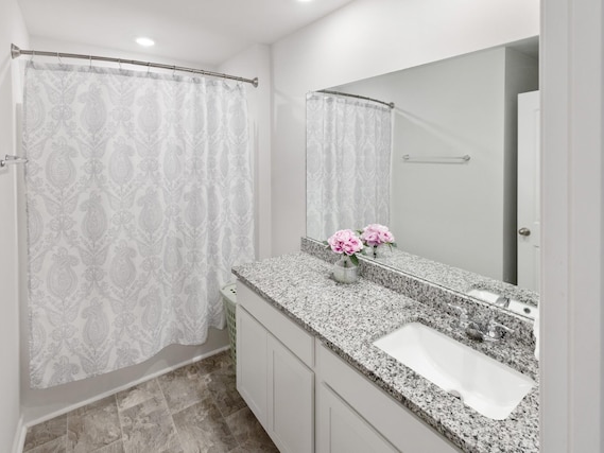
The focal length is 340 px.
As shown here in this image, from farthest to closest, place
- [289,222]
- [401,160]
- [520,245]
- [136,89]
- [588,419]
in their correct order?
[289,222], [136,89], [401,160], [520,245], [588,419]

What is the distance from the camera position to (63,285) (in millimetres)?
1920

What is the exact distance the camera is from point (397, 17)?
1633 mm

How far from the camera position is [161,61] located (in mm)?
2846

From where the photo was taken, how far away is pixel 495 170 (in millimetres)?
1319

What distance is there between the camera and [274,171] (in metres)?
2.62

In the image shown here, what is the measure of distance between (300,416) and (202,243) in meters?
1.36

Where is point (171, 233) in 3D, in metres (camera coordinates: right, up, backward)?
(-0.88, -0.05, -2.25)

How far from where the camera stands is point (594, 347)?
0.35 meters

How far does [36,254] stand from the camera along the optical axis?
183 centimetres

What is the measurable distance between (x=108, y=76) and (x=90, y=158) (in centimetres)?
50

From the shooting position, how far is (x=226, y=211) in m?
2.47

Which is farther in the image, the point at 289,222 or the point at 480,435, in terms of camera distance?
the point at 289,222

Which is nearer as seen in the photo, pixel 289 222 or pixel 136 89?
pixel 136 89

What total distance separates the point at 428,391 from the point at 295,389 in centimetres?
66

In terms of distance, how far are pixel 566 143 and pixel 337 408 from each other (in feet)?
3.72

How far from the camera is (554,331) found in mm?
394

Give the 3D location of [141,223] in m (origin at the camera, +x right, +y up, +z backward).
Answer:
(-1.03, 0.02, -2.14)

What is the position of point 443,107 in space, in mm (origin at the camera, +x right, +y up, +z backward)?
(599, 507, -1470)

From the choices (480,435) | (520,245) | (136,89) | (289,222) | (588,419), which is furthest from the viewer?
(289,222)

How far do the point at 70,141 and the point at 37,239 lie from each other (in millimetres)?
577

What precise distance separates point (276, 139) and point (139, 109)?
0.95 metres

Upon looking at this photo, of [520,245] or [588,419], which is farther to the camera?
[520,245]
